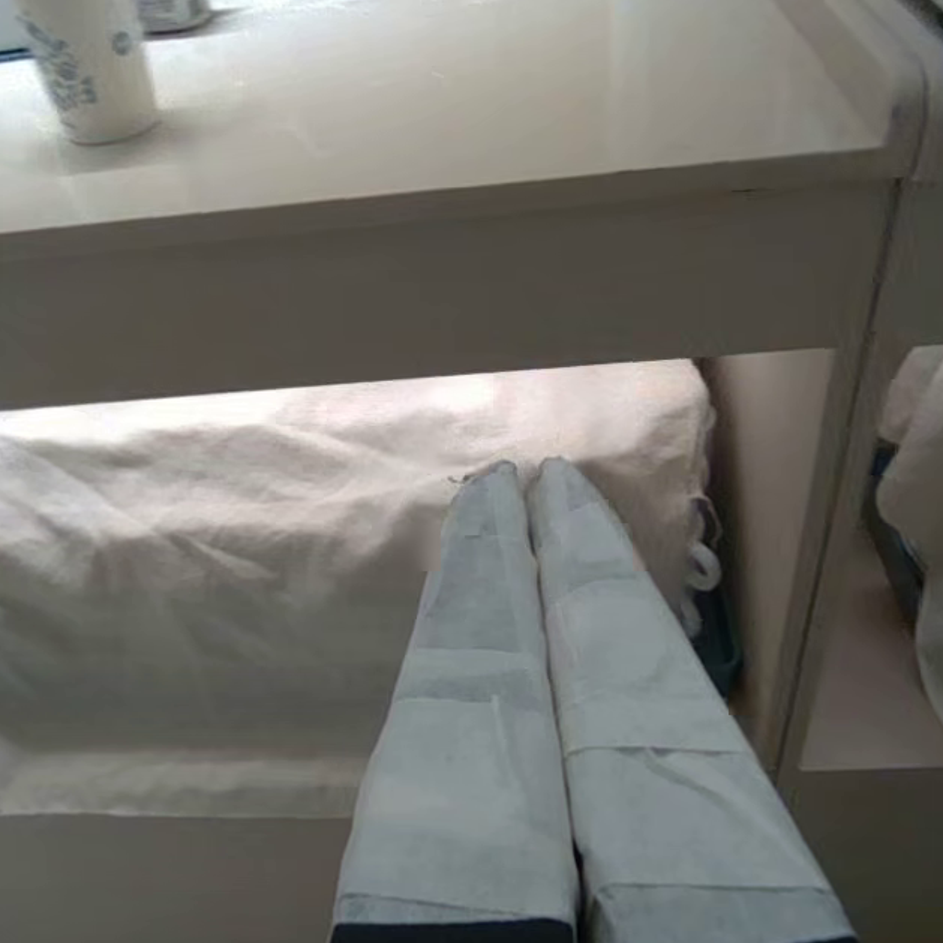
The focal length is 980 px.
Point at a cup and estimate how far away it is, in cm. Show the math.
Position in the image: (89, 63)
Edges: (39, 73), (146, 55)
Apparent size = √((146 - 39)² + (73 - 55)²) = 109 px
Actual size ≈ 5.6 cm
Depth = focal length × actual size / apparent size = 980 × 5.6 / 109 = 50.3 cm
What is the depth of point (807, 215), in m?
0.442
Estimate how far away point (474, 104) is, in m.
0.507
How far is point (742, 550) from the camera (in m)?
0.748
